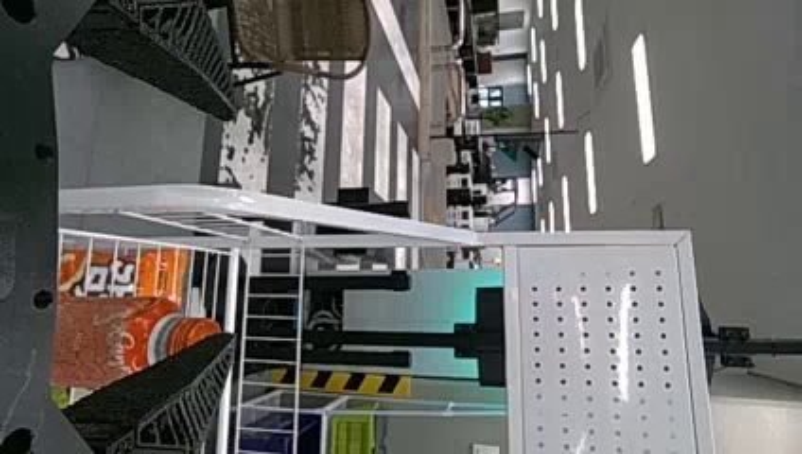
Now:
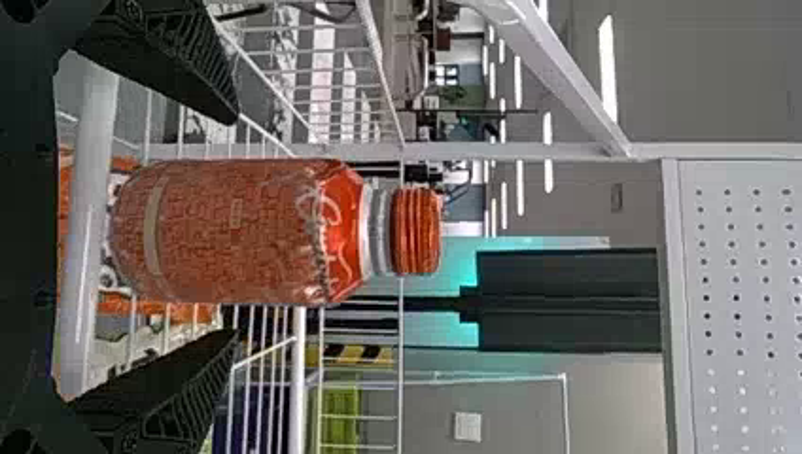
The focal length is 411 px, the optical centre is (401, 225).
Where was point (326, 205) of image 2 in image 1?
[126, 334]
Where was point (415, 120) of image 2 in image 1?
[454, 146]
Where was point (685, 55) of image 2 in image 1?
[718, 73]
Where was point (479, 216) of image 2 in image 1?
hidden
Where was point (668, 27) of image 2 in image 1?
[700, 44]
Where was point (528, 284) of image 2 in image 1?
hidden
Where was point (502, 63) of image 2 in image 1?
[544, 82]
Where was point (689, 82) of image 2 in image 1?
[723, 100]
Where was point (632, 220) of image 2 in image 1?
hidden
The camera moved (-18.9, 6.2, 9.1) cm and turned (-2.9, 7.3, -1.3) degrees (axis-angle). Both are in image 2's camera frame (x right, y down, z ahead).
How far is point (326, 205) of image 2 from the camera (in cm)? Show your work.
Same point in image 1: (126, 334)
Lens distortion: small
Corrected for the turn = (126, 334) rotated by (2.9, -7.3, 1.3) degrees = (44, 314)
Disparity in x = 44 - 326 = -282 px
Pixels from centre = 44 - 401 = -357 px
Depth = (focal length * move right - pixels from centre * move ahead) / disparity = (411 * (-18.9) - (-357) * 9.1) / (-282) = (-7767.9 - (-3248.7)) / (-282) = -4519.2 / (-282) = 16.0 cm
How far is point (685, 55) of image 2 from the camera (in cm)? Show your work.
Same point in image 1: (718, 73)
Lens distortion: small
Corrected for the turn = (718, 73) rotated by (2.9, -7.3, 1.3) degrees = (650, 69)
Disparity in x = 650 - 685 = -35 px
Pixels from centre = 650 - 401 = 249 px
Depth = (focal length * move right - pixels from centre * move ahead) / disparity = (411 * (-18.9) - 249 * 9.1) / (-35) = (-7767.9 - 2265.9) / (-35) = -10033.8 / (-35) = 286.7 cm
